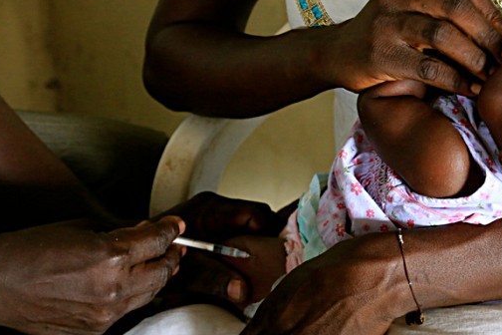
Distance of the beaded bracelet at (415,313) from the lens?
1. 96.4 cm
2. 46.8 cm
1.
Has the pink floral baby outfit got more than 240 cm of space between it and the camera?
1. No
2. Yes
1.
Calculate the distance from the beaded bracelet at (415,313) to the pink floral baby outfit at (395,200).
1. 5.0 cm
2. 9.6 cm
2.
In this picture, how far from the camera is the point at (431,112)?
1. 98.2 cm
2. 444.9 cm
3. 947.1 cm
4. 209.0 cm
1.
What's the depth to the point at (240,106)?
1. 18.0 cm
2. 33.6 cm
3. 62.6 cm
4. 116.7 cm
4.
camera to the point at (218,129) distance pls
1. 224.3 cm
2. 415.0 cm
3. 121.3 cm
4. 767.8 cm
3.
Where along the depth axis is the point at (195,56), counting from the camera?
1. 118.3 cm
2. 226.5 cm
1.
